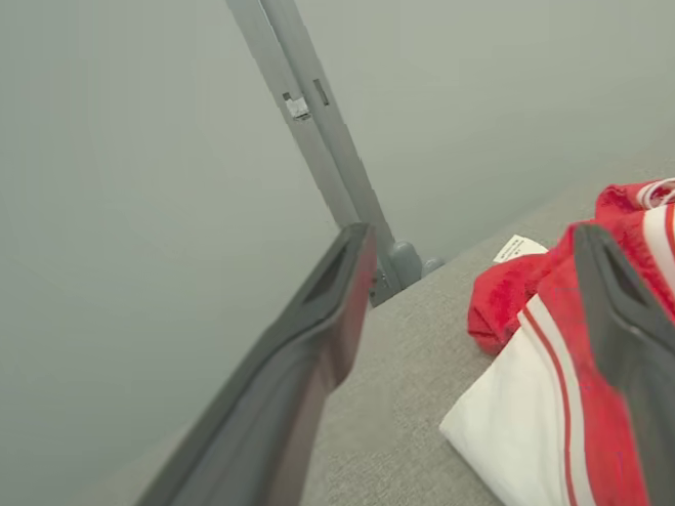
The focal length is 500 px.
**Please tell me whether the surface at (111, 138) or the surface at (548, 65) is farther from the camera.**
the surface at (548, 65)

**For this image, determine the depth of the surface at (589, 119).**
approx. 0.794 metres

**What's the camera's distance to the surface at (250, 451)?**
approx. 0.068 metres

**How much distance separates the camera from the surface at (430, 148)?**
approx. 0.723 metres

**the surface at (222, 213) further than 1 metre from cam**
nope

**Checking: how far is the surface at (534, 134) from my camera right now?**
approx. 0.769 metres

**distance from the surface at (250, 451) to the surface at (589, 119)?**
approx. 0.891 metres

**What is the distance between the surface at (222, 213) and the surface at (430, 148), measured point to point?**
approx. 0.298 metres

